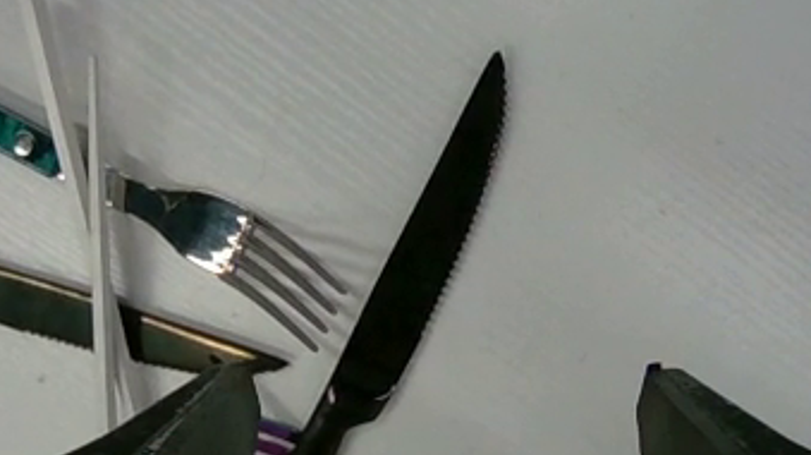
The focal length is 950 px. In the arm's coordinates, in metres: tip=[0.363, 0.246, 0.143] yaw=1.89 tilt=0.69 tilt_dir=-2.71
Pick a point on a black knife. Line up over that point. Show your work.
Black knife: at (415, 247)
Spot straight below the gripper: (492, 246)
Gap right in the image ≈ -0.023 m
Gap up in the image ≈ -0.001 m
Image right, in the arm's axes = (cos(yaw), sin(yaw)) = (cos(1.89), sin(1.89)) = (-0.314, 0.949)
Image up, in the arm's axes = (-sin(yaw), cos(yaw)) = (-0.949, -0.314)
Move = gap right × image right + gap up × image up = -0.023 × (-0.314, 0.949) + (-0.001) × (-0.949, -0.314) = (0.008, -0.022) m
New position = tip + move = (0.363, 0.246) + (0.008, -0.022) = (0.371, 0.224) m
Distance to move = √(0.008² + (-0.022)²) = 0.023 m
Lined up to begin with (within 0.02 m)? 0.023 ≥ 0.02, so no
